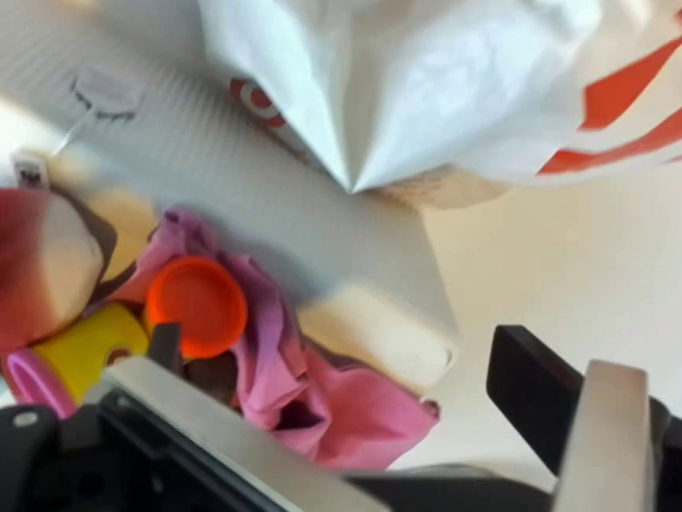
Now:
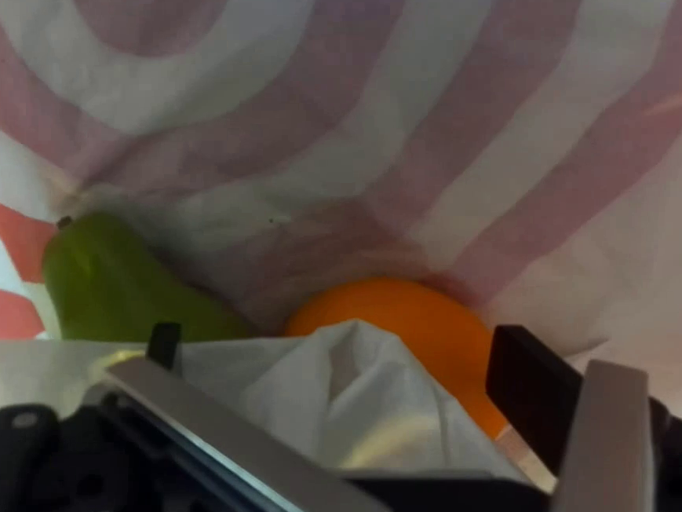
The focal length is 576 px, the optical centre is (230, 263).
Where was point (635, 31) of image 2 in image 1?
out of view
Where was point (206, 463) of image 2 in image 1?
on the gripper
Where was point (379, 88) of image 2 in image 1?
out of view
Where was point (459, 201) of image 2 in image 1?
out of view
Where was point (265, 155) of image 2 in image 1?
out of view
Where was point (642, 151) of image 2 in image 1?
out of view
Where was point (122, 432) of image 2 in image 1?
on the gripper
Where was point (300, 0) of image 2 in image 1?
out of view
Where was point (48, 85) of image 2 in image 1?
out of view
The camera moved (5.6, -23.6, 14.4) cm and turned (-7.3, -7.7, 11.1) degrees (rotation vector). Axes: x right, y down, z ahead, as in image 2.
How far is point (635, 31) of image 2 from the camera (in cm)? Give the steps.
Match in image 1: out of view, so can't triangulate
Estimated depth ≈ 14.7 cm
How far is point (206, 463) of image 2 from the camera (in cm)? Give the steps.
Match in image 1: it moves with the camera, so can't triangulate
Estimated depth ≈ 8.6 cm
